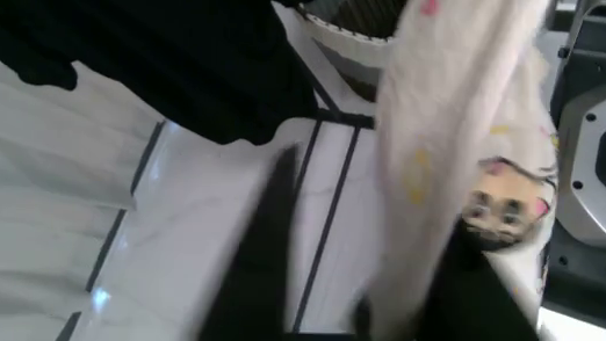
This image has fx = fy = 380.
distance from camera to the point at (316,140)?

about 4.1 ft

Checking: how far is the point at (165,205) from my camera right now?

about 4.7 ft

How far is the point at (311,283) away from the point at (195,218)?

about 1.7 ft

